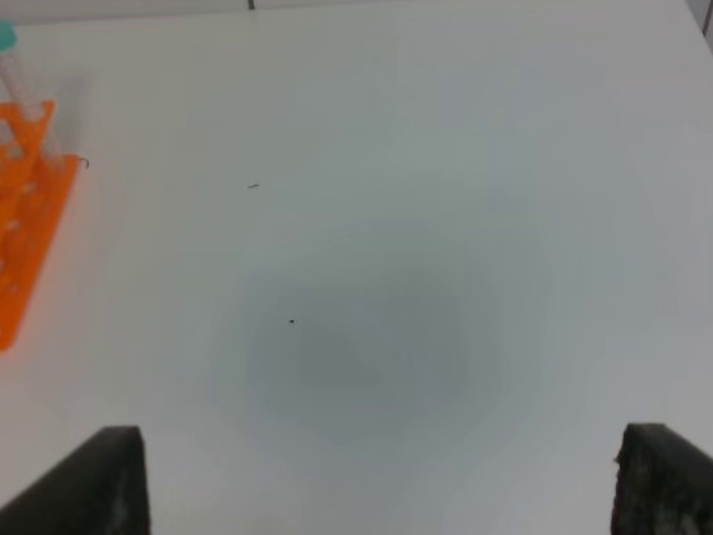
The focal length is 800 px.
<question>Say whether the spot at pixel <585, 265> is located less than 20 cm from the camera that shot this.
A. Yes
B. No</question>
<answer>B</answer>
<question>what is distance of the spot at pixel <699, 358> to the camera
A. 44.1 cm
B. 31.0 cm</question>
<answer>A</answer>
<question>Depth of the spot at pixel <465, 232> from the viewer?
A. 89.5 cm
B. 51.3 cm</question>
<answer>B</answer>
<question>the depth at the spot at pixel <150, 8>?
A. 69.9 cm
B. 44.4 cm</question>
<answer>A</answer>
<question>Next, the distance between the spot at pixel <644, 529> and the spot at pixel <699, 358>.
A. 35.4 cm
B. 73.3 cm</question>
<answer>A</answer>
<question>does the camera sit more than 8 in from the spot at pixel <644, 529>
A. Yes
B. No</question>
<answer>B</answer>
